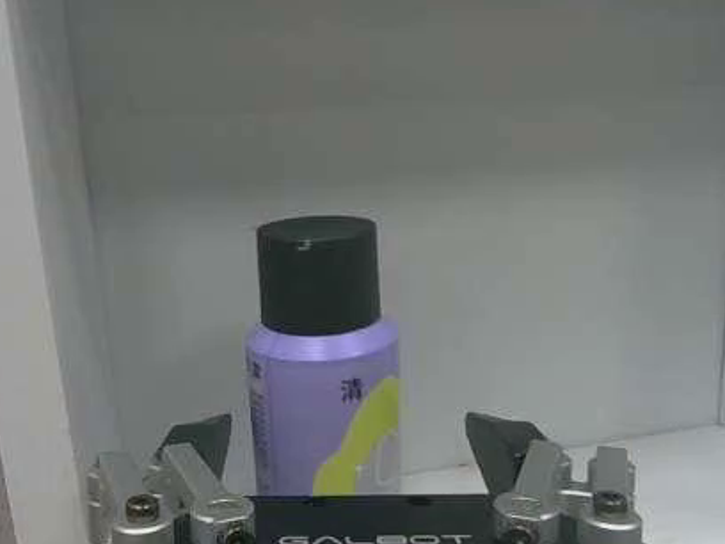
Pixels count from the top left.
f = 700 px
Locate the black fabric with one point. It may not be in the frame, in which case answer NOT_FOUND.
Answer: NOT_FOUND
Please tell me the depth of the spot at pixel 52,173 as seen from the camera. Give it in centimeters.
Answer: 18.1
How much is the distance from the spot at pixel 452,429 to the spot at pixel 427,290? Give it in centimeters.
Answer: 6.2
Find a purple shampoo bottle and give the pixel. It may not be in the frame, in which case answer NOT_FOUND.
Answer: 324,354
